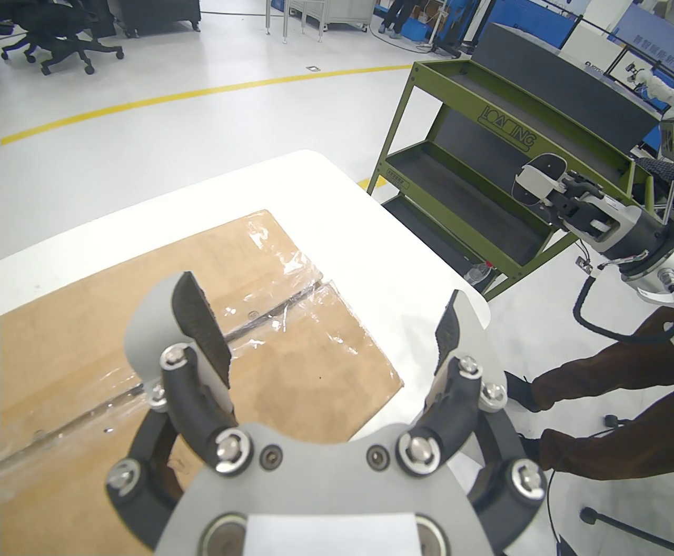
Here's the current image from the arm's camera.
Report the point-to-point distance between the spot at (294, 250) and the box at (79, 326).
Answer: Measured point to point, the spot at (294, 250) and the box at (79, 326) are 19.9 cm apart.
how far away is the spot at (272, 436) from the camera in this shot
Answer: Relative to the camera, the spot at (272, 436) sits at a depth of 6.2 cm.
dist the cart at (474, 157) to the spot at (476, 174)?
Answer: The distance of the cart at (474, 157) from the spot at (476, 174) is about 8.3 cm.
